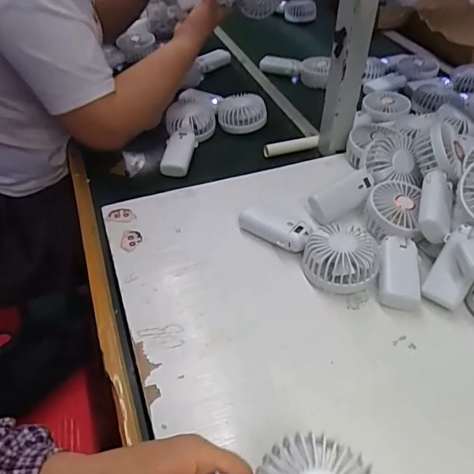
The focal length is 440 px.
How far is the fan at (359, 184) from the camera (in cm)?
59.7
